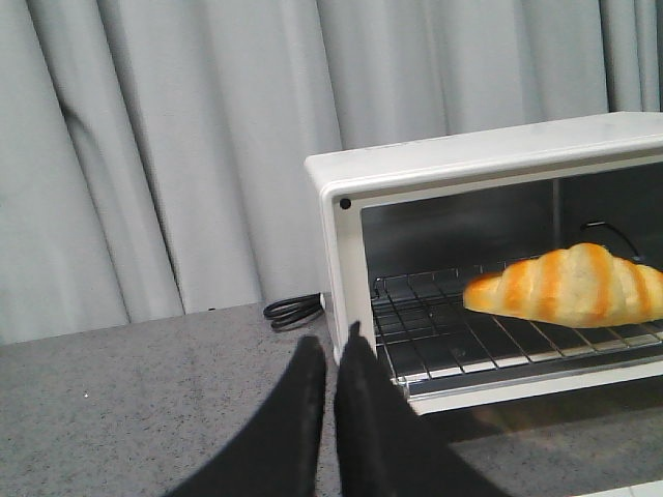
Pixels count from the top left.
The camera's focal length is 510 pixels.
Work out which of the spot at pixel (124, 234) and the spot at pixel (559, 309) is closer to the camera.
Answer: the spot at pixel (559, 309)
Work out which of the spot at pixel (476, 294) and the spot at pixel (15, 155) is closer to the camera.
Answer: the spot at pixel (476, 294)
Work out which of the spot at pixel (165, 46) and the spot at pixel (351, 473) is closer to the camera.
Answer: the spot at pixel (351, 473)
In this picture, how far from the camera is the spot at pixel (274, 108)?
Answer: approx. 65.4 cm
Please determine how far apart the spot at pixel (351, 473) and the spot at pixel (274, 108) are.
Answer: approx. 60.9 cm
